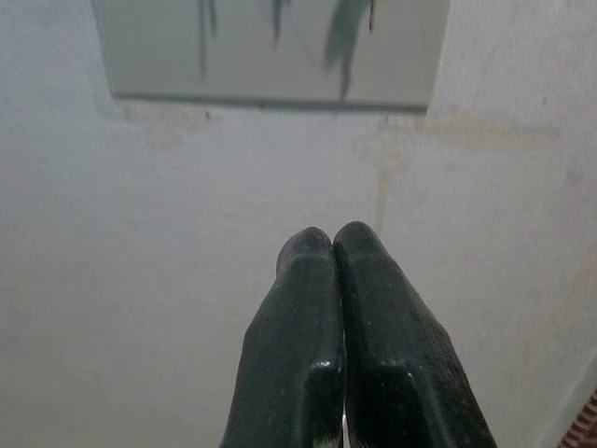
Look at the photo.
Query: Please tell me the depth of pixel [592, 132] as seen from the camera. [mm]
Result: The camera is 352 mm from pixel [592, 132].
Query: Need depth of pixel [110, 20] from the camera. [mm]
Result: It's roughly 330 mm from the lens.
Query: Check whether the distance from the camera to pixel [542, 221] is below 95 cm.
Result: yes
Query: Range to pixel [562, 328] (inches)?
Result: Looks like 18.9 in.
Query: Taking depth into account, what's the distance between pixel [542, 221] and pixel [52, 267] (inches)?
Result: Roughly 23.4 in in a straight line.
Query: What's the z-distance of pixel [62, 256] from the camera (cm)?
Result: Pixel [62, 256] sits about 48.3 cm away.
